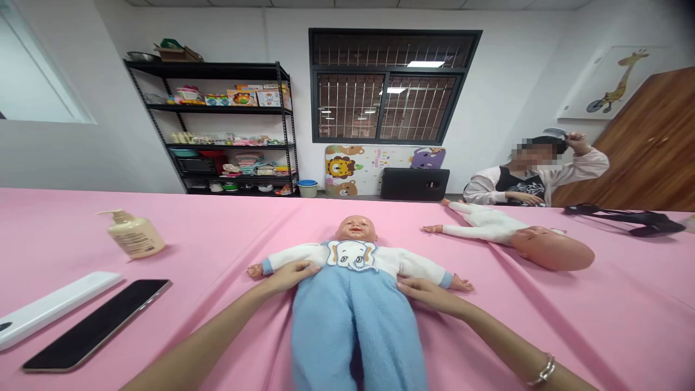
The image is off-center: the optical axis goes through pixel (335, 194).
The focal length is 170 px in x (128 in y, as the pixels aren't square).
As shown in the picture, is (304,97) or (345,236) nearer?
(345,236)

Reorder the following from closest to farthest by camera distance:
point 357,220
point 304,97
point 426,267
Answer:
1. point 426,267
2. point 357,220
3. point 304,97

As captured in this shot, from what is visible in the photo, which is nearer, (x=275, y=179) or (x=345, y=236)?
(x=345, y=236)

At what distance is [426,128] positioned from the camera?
2422mm

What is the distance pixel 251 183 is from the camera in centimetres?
243.2

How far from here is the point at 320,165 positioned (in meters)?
2.286

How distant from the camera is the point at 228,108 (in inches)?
78.20

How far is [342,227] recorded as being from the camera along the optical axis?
45.2 cm

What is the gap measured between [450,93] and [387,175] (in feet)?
4.522

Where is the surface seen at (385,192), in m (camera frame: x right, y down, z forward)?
(0.715, -0.043, 2.491)

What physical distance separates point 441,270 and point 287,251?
1.169 ft

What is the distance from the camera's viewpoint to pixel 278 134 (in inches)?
86.82

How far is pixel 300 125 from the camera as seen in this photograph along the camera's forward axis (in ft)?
6.882

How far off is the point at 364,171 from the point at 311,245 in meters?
2.053

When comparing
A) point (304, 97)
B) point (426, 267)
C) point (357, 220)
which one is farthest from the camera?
point (304, 97)

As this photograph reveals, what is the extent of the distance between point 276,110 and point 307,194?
129.5cm

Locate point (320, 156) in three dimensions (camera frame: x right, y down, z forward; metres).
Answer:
(-0.200, -0.655, 2.215)

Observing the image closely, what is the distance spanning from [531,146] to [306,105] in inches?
79.55

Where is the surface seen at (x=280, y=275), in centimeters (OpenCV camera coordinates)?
(-10.7, 20.5, 33.3)

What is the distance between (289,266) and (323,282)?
0.280 ft

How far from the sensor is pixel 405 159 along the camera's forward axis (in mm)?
2365

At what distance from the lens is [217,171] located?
2.322 metres
